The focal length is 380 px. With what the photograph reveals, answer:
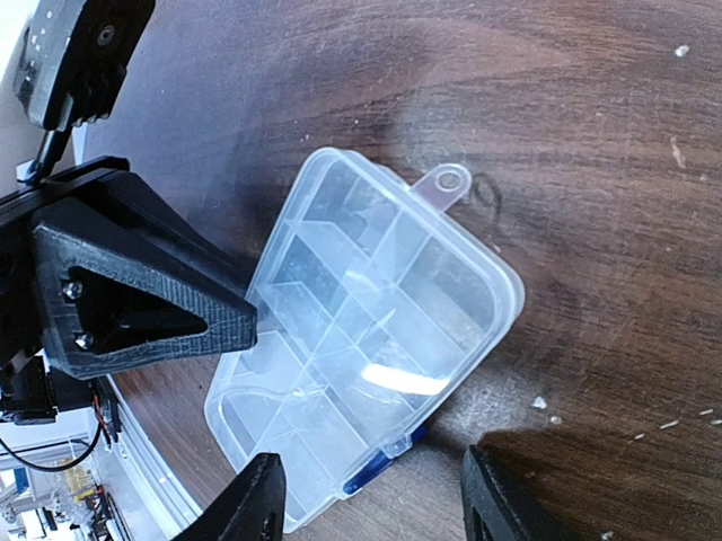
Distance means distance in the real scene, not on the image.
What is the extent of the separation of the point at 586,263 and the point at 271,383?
0.108 meters

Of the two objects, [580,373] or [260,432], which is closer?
[580,373]

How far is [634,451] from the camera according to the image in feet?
0.219

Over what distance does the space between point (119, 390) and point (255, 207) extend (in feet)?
1.074

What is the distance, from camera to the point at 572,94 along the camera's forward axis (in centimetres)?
7.4

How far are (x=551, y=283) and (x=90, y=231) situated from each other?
12.9 centimetres

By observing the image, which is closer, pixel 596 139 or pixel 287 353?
pixel 596 139

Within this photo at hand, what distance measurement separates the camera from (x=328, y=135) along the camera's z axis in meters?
0.123

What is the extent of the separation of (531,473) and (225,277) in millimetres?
109

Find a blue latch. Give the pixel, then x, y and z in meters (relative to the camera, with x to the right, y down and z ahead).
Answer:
[369, 470], at (0.001, 0.062, 0.105)

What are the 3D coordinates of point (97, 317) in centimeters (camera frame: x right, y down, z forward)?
(-9.6, 1.8, 11.3)

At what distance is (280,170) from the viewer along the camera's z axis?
0.139m

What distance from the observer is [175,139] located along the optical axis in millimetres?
204

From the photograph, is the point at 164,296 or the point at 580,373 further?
the point at 164,296

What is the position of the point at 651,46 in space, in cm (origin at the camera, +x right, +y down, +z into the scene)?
(6.5, -5.0, 6.0)

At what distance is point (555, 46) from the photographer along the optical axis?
75mm

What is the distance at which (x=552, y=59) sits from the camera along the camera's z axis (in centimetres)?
7.6

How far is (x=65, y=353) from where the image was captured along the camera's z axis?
107 mm
